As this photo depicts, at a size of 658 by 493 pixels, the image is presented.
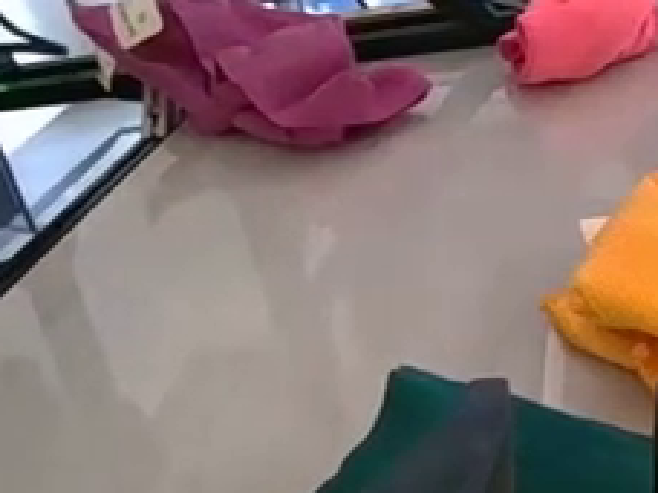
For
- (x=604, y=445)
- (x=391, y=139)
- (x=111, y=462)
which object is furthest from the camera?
(x=391, y=139)

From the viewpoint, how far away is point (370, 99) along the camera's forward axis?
2.101ft

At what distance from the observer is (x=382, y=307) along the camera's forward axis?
0.435m

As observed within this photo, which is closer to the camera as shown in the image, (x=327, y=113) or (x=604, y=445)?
(x=604, y=445)

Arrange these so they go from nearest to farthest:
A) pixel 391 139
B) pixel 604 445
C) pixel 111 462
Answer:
pixel 604 445
pixel 111 462
pixel 391 139

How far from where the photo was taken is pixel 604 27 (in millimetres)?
625

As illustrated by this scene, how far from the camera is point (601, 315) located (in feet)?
1.060

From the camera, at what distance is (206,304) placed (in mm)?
480

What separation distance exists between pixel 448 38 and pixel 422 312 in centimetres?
41.7

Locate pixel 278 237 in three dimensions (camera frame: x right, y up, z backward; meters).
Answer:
(-0.025, 0.005, -0.528)

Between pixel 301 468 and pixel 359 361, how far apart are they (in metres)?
0.065

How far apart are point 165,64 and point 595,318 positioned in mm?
447

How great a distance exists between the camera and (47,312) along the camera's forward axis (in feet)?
1.699

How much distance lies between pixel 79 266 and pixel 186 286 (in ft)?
0.288

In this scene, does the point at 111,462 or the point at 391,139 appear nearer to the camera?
the point at 111,462

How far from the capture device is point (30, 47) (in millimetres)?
893

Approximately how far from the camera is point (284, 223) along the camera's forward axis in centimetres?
54.6

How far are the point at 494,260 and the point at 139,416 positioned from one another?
0.566 feet

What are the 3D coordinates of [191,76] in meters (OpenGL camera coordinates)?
(-0.093, 0.120, -0.690)

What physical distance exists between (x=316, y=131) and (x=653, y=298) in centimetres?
36.3

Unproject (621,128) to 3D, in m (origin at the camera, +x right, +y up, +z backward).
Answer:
(0.177, 0.072, -0.546)

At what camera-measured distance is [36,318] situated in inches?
20.25
